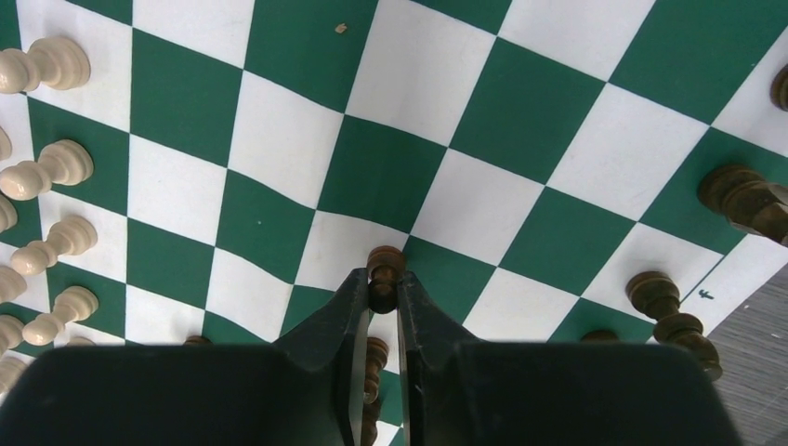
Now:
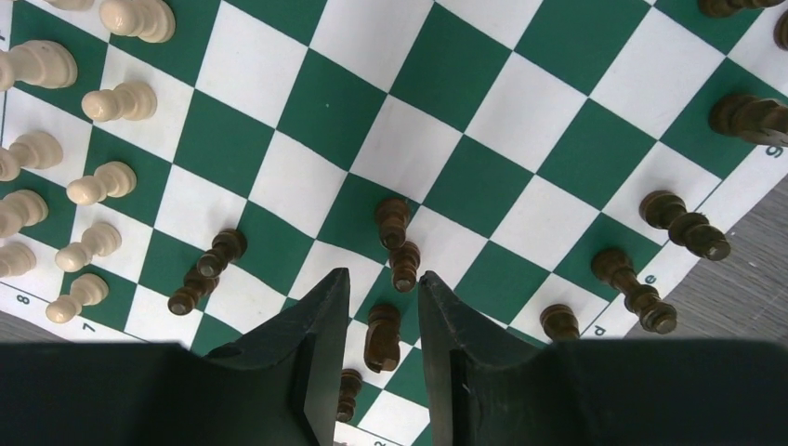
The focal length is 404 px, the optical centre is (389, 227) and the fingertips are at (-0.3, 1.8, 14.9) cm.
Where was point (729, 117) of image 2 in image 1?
[720, 197]
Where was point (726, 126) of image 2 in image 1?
[717, 208]
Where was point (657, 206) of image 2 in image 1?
[644, 295]
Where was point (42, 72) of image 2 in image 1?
out of view
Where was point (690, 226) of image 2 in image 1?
[679, 333]
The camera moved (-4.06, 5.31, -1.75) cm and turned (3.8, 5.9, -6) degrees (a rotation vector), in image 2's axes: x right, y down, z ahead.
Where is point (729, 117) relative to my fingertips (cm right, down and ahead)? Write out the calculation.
Same point in image 1: (720, 197)
Lens distortion: small
With the camera's turn undone = (720, 197) rotated by (-3.8, -5.9, 6) degrees = (656, 255)
Parallax in y = 255 - 117 = 138 px
Pixels from centre = 255 - 227 = 28 px
Depth = (focal length * move down - pixels from centre * move ahead) / parallax = (404 * 5.31 - 28 * (-1.75)) / 138 = (2145.24 - (-49)) / 138 = 2194.24 / 138 = 15.9 cm
Right of the camera: about 13.6 cm
Down from the camera: about -4.4 cm
From the fingertips = (right, down, depth) - fingertips = (13.6, -4.4, 15.9) - (-0.3, 1.8, 14.9) = (13.9, -6.2, 1.0) cm
Is that point where the fingertips would close? no
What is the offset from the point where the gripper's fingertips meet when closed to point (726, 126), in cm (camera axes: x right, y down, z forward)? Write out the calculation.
Same point in image 1: (717, 208)
Lens distortion: small
With the camera's turn undone = (717, 208) rotated by (-3.8, -5.9, 6) degrees = (652, 265)
Parallax in y = 265 - 126 = 139 px
Pixels from centre = 265 - 227 = 38 px
Depth = (focal length * move down - pixels from centre * move ahead) / parallax = (404 * 5.31 - 38 * (-1.75)) / 139 = (2145.24 - (-66.5)) / 139 = 2211.74 / 139 = 15.9 cm
Right of the camera: about 13.5 cm
Down from the camera: about -4.1 cm
From the fingertips = (right, down, depth) - fingertips = (13.5, -4.1, 15.9) - (-0.3, 1.8, 14.9) = (13.8, -5.9, 1.0) cm
Is that point where the fingertips would close? no
